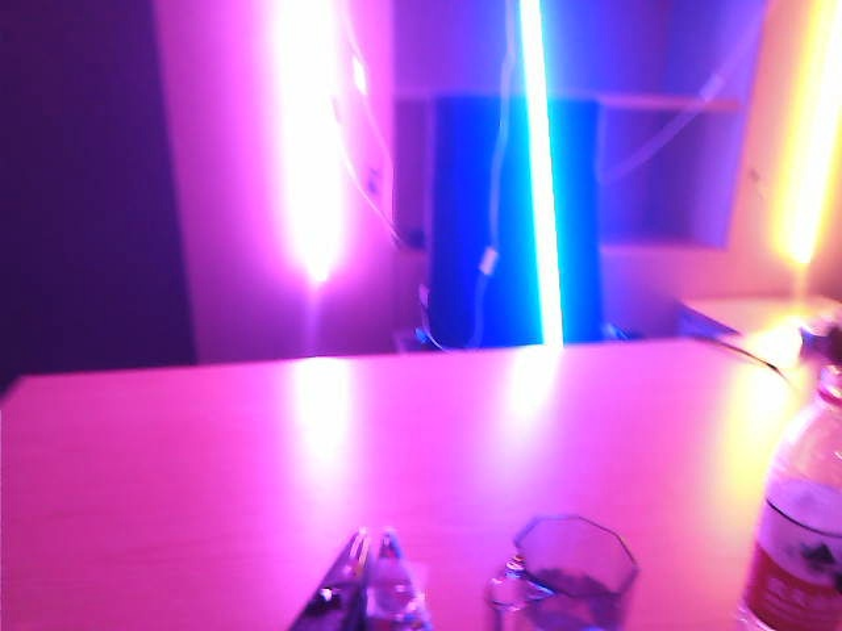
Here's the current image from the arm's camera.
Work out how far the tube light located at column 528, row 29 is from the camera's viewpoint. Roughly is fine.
From the viewpoint of this photo, the tube light located at column 528, row 29 is 159cm away.
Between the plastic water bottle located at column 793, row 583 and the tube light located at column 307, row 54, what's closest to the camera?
Comparing how far the plastic water bottle located at column 793, row 583 and the tube light located at column 307, row 54 are from the camera, the nearer is the plastic water bottle.
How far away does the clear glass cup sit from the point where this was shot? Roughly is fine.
Looking through the camera, the clear glass cup is about 43cm away.
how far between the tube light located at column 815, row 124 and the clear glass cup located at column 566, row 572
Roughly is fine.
The clear glass cup located at column 566, row 572 lies at a distance from the tube light located at column 815, row 124 of about 172cm.
